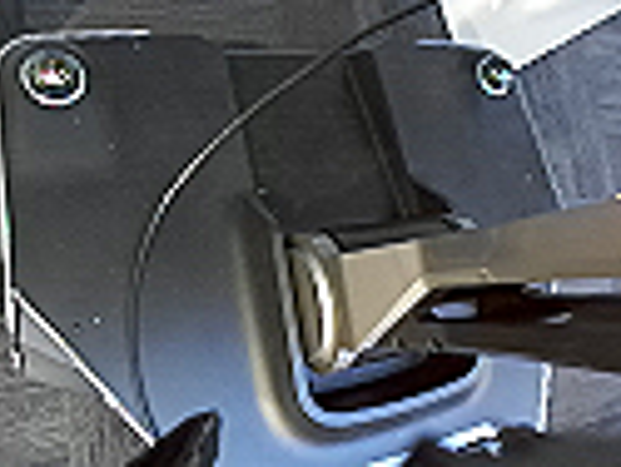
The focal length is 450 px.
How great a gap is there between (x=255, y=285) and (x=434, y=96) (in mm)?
353

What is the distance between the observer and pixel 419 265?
27.9 cm

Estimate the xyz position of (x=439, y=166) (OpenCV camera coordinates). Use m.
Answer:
(0.155, -0.081, 0.558)

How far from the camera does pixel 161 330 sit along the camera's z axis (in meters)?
0.378

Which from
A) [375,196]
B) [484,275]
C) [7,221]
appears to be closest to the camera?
[484,275]

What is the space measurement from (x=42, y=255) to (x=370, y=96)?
0.418 meters

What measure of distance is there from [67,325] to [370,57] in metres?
0.463

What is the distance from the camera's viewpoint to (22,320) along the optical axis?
13.75 inches

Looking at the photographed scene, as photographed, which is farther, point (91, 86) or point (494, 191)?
point (494, 191)

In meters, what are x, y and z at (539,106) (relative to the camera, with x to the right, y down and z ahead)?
(0.519, -0.289, 1.071)

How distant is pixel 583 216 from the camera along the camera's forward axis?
18.8 centimetres

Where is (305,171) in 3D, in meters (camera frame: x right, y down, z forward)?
(-0.007, -0.071, 0.514)

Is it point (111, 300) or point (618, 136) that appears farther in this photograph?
point (618, 136)

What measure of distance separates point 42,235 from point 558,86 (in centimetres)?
115.6

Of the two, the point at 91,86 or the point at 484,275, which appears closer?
the point at 484,275

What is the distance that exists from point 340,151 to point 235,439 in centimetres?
33.9

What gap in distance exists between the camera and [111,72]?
42.4cm

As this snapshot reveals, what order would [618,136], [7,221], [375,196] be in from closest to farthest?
1. [7,221]
2. [375,196]
3. [618,136]

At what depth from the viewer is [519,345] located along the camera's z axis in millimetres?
243

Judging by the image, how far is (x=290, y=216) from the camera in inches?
19.07

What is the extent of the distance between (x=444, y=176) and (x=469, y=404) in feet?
0.858

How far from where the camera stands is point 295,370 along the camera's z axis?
0.388 meters

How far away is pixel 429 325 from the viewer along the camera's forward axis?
293mm
